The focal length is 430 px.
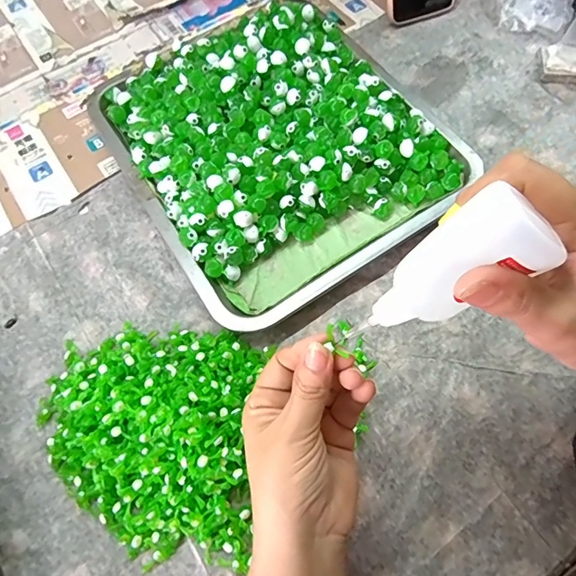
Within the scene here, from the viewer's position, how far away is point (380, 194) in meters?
0.366

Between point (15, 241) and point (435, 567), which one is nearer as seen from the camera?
point (435, 567)

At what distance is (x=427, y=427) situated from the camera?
0.977ft

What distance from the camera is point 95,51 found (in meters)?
0.478

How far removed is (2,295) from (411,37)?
47.1 centimetres

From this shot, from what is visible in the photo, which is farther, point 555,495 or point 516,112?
point 516,112

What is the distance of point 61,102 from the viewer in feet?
1.484

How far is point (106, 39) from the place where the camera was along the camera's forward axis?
48.4cm

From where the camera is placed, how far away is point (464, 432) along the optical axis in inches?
11.47

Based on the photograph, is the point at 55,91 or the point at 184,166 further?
the point at 55,91

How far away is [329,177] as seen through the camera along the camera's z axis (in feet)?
1.127

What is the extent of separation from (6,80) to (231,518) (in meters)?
0.498

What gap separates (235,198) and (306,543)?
0.243m

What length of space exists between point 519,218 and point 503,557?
227 mm

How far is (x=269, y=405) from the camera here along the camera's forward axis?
245mm

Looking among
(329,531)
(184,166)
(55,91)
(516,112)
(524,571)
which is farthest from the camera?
(55,91)

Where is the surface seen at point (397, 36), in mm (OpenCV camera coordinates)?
(119, -273, 453)

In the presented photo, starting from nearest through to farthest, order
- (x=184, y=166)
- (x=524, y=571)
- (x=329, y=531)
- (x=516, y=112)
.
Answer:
(x=329, y=531)
(x=524, y=571)
(x=184, y=166)
(x=516, y=112)

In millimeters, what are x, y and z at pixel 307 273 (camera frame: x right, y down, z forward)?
(17, -12, 348)

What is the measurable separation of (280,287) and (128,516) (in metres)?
0.189

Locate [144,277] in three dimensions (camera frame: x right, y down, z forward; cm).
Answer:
(-12.0, -0.9, 36.2)

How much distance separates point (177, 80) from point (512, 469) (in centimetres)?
42.5

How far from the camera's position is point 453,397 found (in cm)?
30.2
